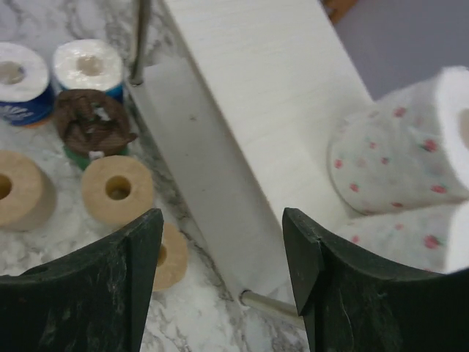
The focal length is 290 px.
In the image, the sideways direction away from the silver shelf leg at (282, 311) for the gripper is left.
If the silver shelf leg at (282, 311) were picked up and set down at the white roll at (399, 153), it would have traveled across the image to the right.
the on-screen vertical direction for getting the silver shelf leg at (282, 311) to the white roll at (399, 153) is up
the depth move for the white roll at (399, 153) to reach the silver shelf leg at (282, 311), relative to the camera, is farther
